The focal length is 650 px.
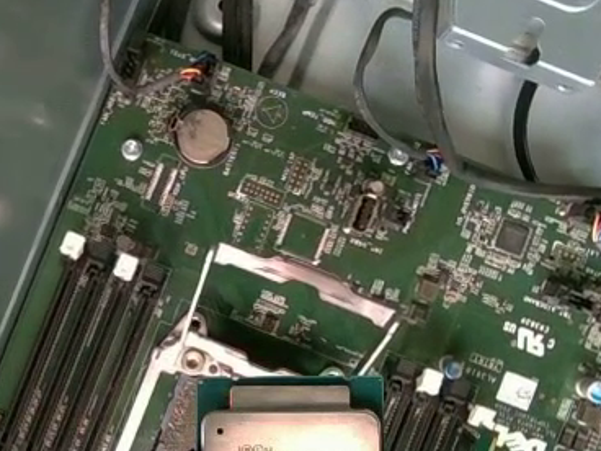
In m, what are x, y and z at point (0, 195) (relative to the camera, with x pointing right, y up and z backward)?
(-0.089, 0.009, -0.186)

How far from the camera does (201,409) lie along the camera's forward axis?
0.150 m

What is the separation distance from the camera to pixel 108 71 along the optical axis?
0.702 ft

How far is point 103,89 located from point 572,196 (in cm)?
17.7

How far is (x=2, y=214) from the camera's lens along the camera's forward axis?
19.3 cm

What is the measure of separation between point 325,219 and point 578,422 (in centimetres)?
12.2

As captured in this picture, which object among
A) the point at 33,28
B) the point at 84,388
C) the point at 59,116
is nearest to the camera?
the point at 33,28

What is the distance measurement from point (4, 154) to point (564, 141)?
0.691 feet

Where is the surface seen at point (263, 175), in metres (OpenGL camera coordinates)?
(-0.014, 0.019, -0.244)

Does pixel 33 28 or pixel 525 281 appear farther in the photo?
pixel 525 281

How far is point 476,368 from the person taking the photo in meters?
0.248

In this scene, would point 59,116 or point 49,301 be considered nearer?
point 59,116

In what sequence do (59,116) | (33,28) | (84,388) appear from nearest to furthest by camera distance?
(33,28) < (59,116) < (84,388)

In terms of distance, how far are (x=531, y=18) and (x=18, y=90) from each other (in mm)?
137

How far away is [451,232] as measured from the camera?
0.816 feet

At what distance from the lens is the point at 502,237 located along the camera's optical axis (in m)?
0.250

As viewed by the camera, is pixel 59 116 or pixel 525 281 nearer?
pixel 59 116

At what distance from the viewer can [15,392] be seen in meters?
0.235

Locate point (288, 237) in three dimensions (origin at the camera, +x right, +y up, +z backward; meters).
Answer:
(-0.005, -0.005, -0.244)

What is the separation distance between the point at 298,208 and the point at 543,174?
0.102 meters

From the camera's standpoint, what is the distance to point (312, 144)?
0.246 metres

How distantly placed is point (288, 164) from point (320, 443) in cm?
12.1

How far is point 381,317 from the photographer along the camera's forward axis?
0.243 meters
